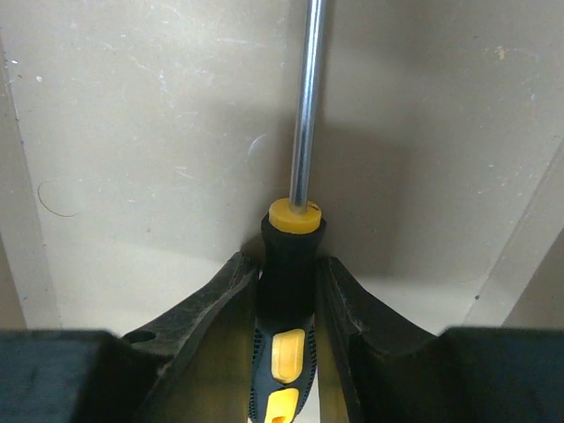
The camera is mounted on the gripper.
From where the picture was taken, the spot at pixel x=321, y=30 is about 0.102 m away.
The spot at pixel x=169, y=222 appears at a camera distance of 0.141 m.
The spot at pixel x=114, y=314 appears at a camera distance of 0.168 m.
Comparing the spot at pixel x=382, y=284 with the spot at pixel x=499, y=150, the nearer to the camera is the spot at pixel x=499, y=150.
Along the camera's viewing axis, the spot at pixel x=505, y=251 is 0.132 m out.
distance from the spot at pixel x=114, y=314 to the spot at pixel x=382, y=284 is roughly 0.110 m
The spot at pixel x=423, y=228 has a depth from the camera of 0.131 m.
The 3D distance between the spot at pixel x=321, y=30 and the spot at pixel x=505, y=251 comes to 0.094 m.
